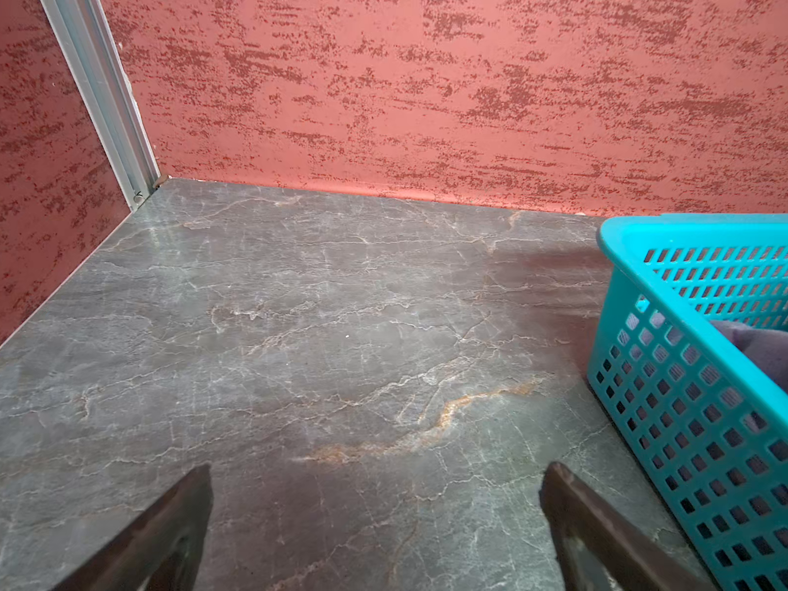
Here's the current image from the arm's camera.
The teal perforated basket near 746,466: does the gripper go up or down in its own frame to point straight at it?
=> Down.
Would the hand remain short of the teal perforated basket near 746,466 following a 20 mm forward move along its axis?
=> Yep.
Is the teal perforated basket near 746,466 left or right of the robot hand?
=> Right.
